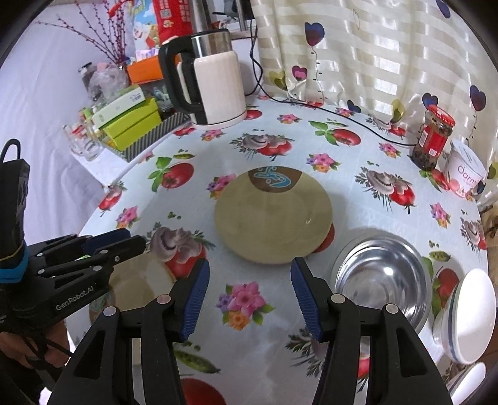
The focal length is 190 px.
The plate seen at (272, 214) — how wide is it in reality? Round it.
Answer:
about 15 centimeters
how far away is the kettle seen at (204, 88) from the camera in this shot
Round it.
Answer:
about 33 centimeters
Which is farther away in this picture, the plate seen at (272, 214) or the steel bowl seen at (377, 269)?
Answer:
the plate
